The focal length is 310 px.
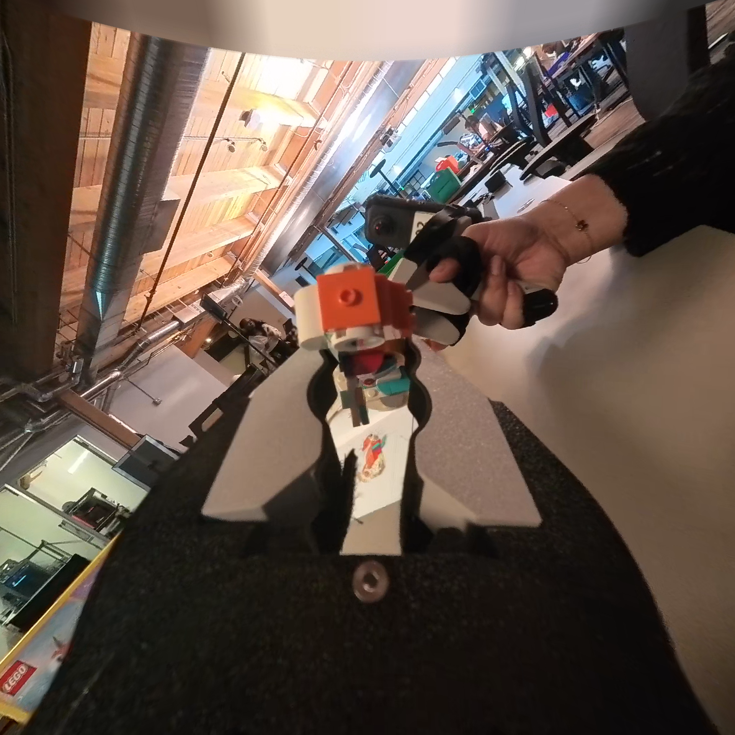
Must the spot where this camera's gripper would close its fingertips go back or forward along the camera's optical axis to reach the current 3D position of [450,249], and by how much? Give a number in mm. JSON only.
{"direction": "forward", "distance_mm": 65}

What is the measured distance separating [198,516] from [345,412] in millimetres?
421

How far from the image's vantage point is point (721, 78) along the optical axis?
22.1 cm

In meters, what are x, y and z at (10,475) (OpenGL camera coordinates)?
(-4.806, -1.452, -4.156)

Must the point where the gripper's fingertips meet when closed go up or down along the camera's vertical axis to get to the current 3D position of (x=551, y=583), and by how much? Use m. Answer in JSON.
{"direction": "down", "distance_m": 0.052}

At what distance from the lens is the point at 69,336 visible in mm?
4123

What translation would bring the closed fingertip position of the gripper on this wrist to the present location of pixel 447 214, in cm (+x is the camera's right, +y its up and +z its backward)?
(6.2, 10.3, -8.6)

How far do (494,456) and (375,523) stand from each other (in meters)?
0.21

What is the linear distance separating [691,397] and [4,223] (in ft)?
13.31

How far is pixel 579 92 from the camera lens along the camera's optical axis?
395.8 centimetres

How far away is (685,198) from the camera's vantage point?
0.728 ft

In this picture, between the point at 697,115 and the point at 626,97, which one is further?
the point at 626,97

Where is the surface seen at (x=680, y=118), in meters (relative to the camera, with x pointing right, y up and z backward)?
(0.229, 0.183, -0.226)

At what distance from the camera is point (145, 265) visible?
4465 millimetres

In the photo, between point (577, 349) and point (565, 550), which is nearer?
point (565, 550)

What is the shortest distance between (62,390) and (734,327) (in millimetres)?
5590

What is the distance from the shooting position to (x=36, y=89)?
1.84 m

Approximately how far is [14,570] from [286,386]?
6.54 m

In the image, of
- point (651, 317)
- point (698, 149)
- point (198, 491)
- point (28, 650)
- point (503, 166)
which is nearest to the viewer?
point (198, 491)

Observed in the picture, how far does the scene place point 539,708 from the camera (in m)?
0.04

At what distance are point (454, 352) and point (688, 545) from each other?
0.27 metres

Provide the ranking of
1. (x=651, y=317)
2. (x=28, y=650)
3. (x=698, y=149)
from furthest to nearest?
(x=28, y=650) → (x=698, y=149) → (x=651, y=317)

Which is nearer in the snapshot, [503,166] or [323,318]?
[323,318]

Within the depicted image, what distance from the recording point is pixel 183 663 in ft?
0.14

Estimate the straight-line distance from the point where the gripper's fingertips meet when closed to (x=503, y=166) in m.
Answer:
2.39

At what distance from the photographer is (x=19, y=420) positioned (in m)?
3.89

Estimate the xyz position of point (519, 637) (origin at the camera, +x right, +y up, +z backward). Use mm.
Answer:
(22, -39, -44)
